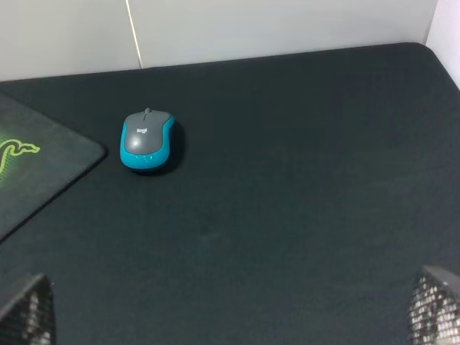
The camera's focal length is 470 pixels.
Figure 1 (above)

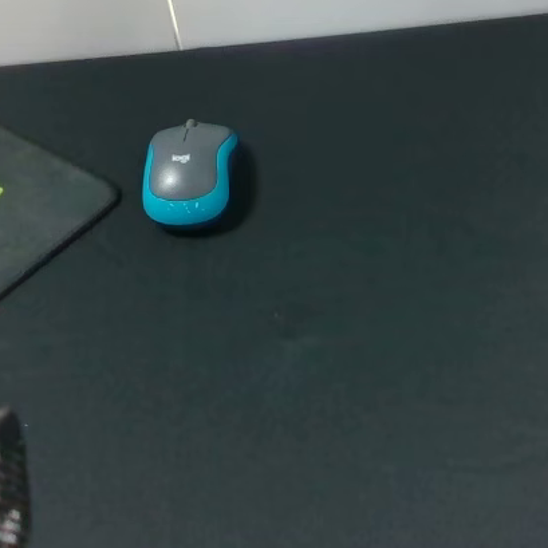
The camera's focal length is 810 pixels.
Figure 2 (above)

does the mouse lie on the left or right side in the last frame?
Left.
